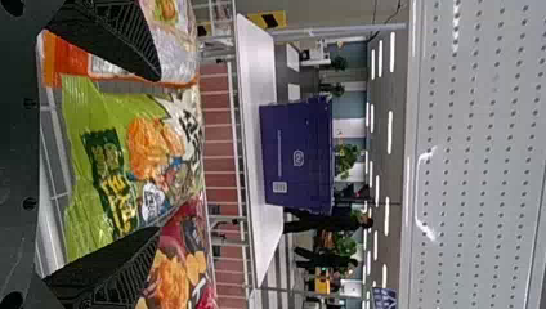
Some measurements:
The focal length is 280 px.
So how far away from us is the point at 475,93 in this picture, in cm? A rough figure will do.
36 cm
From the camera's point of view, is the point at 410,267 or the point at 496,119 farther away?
The point at 410,267
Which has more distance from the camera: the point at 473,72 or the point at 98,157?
The point at 473,72
